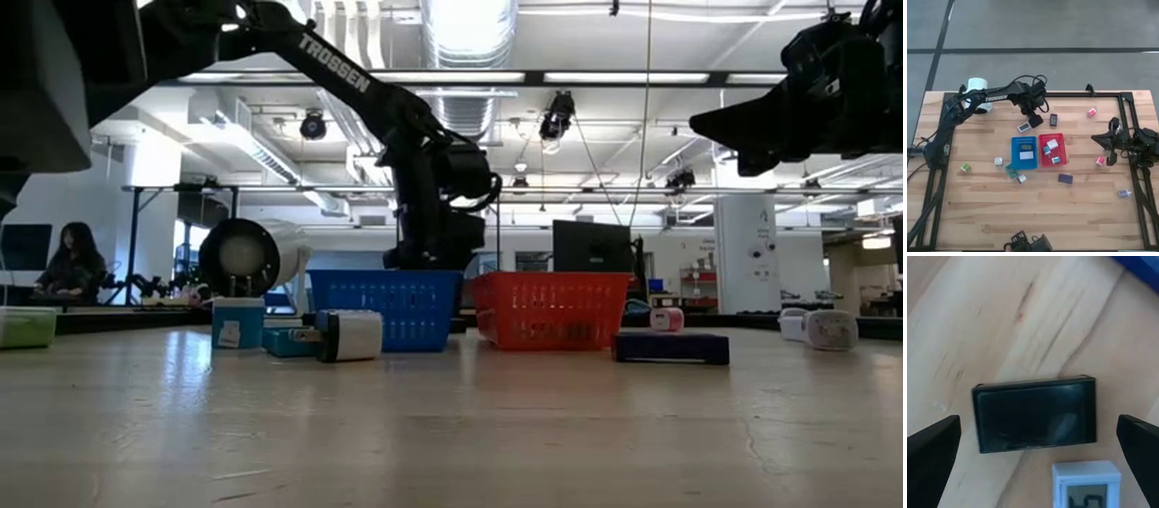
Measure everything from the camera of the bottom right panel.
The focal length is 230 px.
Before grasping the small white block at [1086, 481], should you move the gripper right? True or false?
True.

